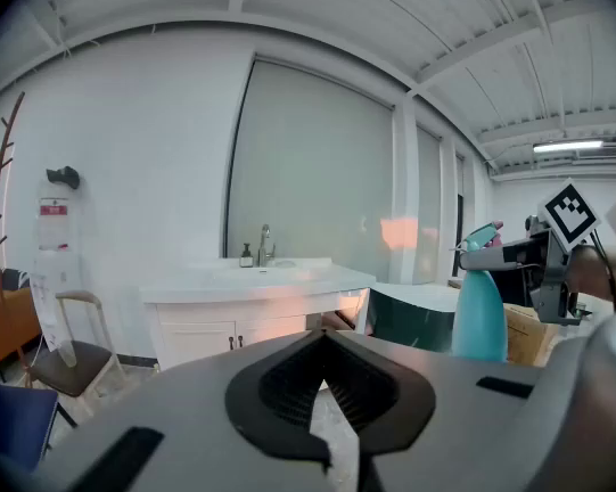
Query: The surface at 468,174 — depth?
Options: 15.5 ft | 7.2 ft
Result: 7.2 ft
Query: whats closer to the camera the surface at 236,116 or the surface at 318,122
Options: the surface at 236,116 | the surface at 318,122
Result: the surface at 236,116
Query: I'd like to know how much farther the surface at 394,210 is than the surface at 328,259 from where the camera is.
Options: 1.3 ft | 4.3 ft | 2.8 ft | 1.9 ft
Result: 1.3 ft
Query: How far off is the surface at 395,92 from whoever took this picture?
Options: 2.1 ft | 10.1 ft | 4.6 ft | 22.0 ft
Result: 4.6 ft
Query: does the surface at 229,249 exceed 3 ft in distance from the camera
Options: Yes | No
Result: Yes
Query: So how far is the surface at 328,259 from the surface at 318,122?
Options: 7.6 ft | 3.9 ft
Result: 3.9 ft
